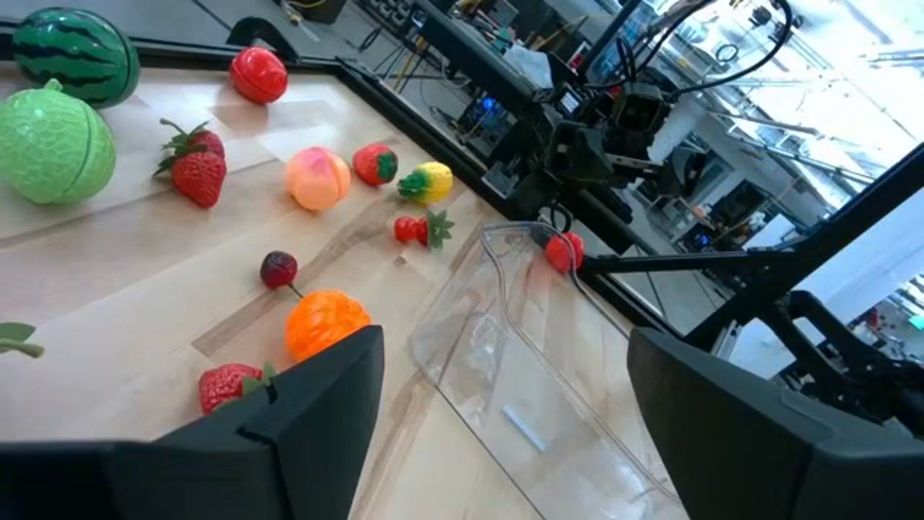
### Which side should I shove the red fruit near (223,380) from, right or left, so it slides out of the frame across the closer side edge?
right

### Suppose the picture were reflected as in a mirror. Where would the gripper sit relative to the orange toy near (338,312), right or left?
left

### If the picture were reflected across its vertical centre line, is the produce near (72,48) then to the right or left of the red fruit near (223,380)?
right

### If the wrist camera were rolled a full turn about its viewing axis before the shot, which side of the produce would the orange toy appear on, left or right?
right

